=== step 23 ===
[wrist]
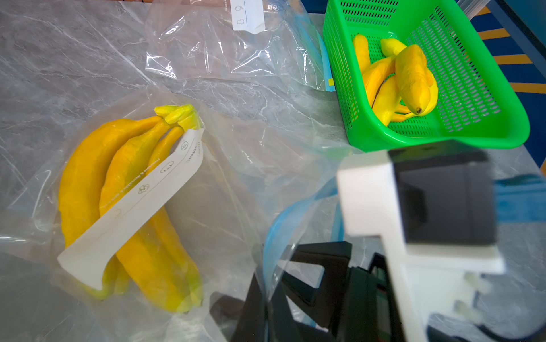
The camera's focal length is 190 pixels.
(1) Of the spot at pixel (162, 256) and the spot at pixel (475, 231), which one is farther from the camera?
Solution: spot at pixel (162, 256)
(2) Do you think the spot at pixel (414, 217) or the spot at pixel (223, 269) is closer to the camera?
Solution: spot at pixel (414, 217)
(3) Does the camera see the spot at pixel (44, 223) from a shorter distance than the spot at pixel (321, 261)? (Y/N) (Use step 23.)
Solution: N
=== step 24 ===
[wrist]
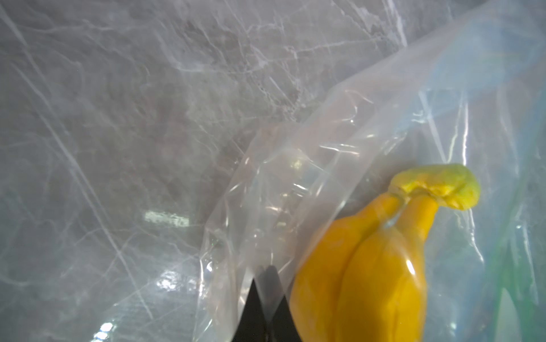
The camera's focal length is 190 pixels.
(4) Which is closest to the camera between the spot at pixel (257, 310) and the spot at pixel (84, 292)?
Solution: spot at pixel (257, 310)
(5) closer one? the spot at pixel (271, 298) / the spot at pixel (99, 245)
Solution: spot at pixel (271, 298)
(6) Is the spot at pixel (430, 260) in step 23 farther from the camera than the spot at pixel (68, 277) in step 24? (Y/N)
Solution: N
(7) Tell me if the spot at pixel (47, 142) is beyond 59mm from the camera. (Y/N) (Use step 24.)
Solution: Y
